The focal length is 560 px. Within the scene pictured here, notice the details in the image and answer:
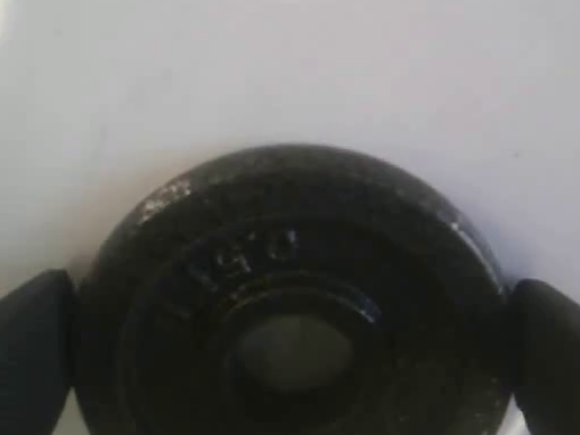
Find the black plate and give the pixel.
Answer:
[290, 335]

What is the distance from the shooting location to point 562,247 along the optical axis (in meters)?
0.11

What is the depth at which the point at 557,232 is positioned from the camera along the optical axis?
0.11 metres

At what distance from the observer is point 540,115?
10.6 cm

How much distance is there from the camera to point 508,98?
10.5cm

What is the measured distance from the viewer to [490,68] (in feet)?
0.34

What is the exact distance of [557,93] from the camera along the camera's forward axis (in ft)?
0.35

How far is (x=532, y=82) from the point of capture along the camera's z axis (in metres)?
0.10

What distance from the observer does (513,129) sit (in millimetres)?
107

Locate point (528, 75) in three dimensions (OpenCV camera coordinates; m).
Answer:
(0.045, -0.027, 0.104)
